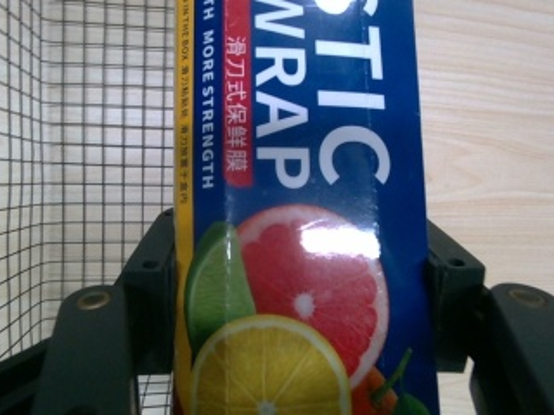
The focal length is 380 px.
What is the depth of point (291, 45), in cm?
7.9
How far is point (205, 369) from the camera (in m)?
0.072
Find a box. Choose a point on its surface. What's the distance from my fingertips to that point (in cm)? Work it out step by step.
Where the fingertips would meet: at (283, 232), depth ≈ 11.4 cm
Box: at (303, 338), depth ≈ 7.2 cm
Forward = object depth − fingertip depth = 7.2 − 11.4 = -4.2 cm
Right of the fingertips ≈ 0.0 cm
Down from the fingertips ≈ 1.7 cm
Straight-line distance = √(forward² + right² + down²) = √((-4.2)² + 0.0² + 1.7²) = 4.5 cm
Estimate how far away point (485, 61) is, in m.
0.279
